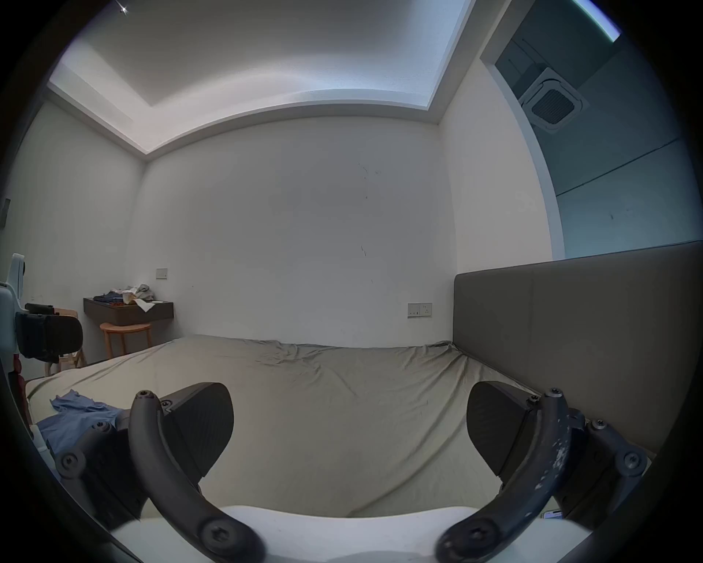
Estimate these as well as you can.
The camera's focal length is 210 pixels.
Query: Please identify which of the surface at (521, 195) and the surface at (354, 251) is nearest the camera.
A: the surface at (354, 251)
B: the surface at (521, 195)
Result: B: the surface at (521, 195)
Query: How far back from the lens is the surface at (495, 221)?
A: 0.9 meters
B: 1.7 meters
Result: A: 0.9 meters
Query: Estimate how far from the lens the surface at (220, 240) is.
A: 1.4 meters
B: 0.8 meters
Result: A: 1.4 meters
Query: What's the range from the camera to the surface at (315, 201)?
A: 0.4 meters
B: 0.8 meters
C: 1.4 meters
D: 0.2 meters
Result: C: 1.4 meters
Query: Depth of the surface at (382, 234) from the viewer?
A: 1.4 meters
B: 0.7 meters
C: 2.8 meters
D: 5.5 meters
Result: A: 1.4 meters
Query: What's the range from the camera to the surface at (313, 328)?
A: 2.7 meters
B: 1.4 meters
Result: B: 1.4 meters
